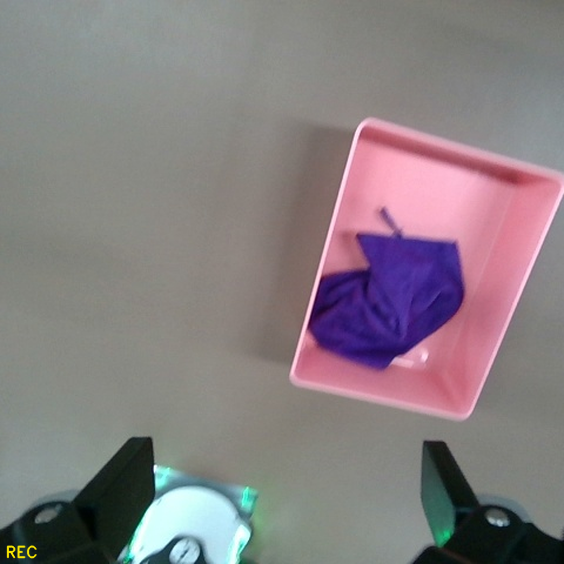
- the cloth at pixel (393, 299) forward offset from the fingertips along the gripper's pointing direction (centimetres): 41
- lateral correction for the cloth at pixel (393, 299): right
